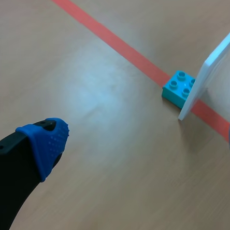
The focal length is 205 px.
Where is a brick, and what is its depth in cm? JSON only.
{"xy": [178, 87], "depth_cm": 21.9}
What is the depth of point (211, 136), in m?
0.22
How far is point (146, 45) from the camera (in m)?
0.26
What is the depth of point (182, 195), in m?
0.20
